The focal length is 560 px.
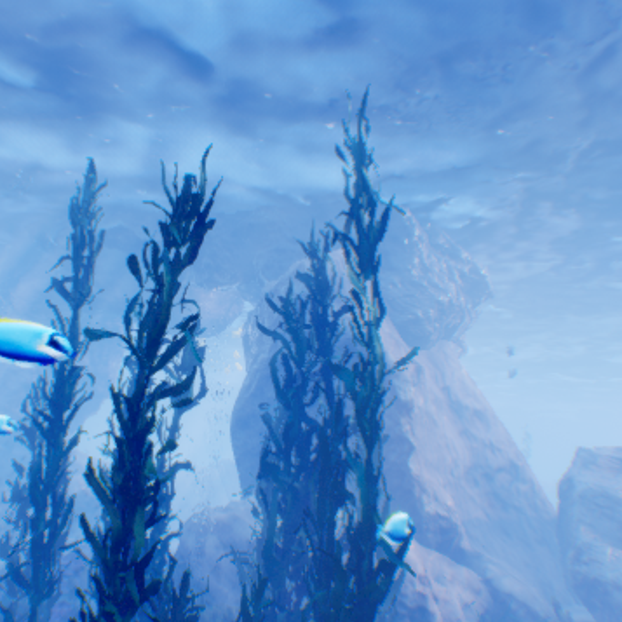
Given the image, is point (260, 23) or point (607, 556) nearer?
point (260, 23)

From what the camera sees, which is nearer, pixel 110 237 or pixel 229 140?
pixel 229 140

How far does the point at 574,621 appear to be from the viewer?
13422 millimetres

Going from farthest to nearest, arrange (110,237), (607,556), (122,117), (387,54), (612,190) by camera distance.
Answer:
1. (110,237)
2. (612,190)
3. (122,117)
4. (607,556)
5. (387,54)

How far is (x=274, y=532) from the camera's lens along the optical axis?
24.3ft

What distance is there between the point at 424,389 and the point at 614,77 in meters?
8.59

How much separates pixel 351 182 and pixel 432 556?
10610 mm

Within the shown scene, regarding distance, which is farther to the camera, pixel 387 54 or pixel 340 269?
pixel 340 269

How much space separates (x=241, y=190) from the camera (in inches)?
717

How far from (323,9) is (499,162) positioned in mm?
7430

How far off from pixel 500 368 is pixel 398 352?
3330 cm

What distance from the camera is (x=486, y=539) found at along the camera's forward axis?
15.4 meters

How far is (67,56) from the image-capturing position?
473 inches

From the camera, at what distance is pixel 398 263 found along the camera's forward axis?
18.6 meters

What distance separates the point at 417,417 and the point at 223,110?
9.54m

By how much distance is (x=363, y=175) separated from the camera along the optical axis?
7191 mm

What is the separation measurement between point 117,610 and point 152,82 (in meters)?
12.0

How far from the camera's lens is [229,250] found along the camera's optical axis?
19317 mm

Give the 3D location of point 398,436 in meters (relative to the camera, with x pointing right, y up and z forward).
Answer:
(1.84, -2.82, 12.87)

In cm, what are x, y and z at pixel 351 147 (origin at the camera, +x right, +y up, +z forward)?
(42, 199, 702)

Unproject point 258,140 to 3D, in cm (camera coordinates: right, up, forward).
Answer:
(-153, 463, 1530)

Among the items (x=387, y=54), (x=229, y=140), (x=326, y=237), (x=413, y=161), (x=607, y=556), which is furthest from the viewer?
(x=413, y=161)

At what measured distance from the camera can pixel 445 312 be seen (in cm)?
1863
